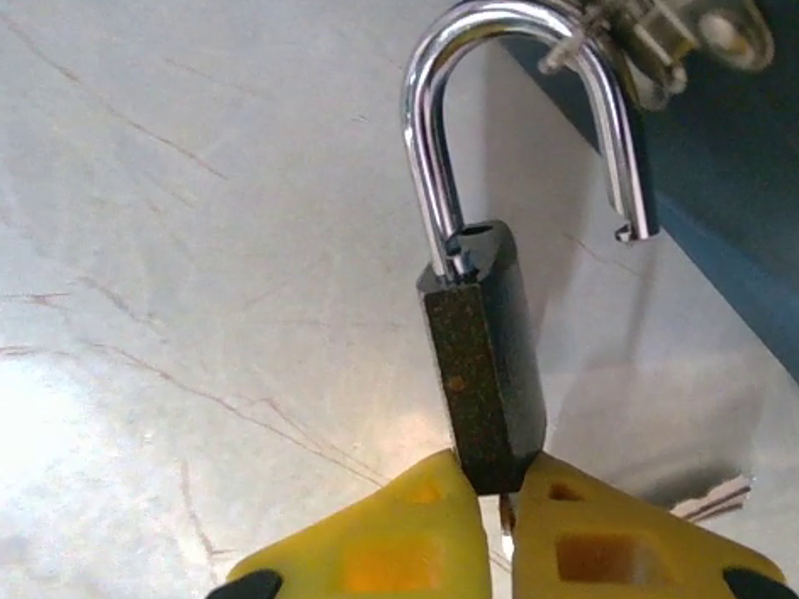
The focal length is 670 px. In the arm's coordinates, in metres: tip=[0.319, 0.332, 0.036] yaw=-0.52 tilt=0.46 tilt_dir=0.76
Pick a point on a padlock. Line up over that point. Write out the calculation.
Padlock: pixel (486, 377)
Going straight down, the gripper lands at: (481, 452)
Gap right in the image ~ -0.003 m
Gap up in the image ~ 0.020 m
Image right, in the arm's axes = (cos(yaw), sin(yaw)) = (cos(-0.52), sin(-0.52)) = (0.868, -0.497)
Image up, in the arm's axes = (-sin(yaw), cos(yaw)) = (0.497, 0.868)
Move = gap right * image right + gap up * image up = -0.003 * (0.868, -0.497) + 0.020 * (0.497, 0.868) = (0.007, 0.019) m
Goal = tip + move = (0.319, 0.332) + (0.007, 0.019) = (0.326, 0.351) m
Distance to move = sqrt(0.007**2 + 0.019**2) = 0.02025 m
Lined up to begin with (within 0.02 m)? 0.02025 >= 0.02, so no
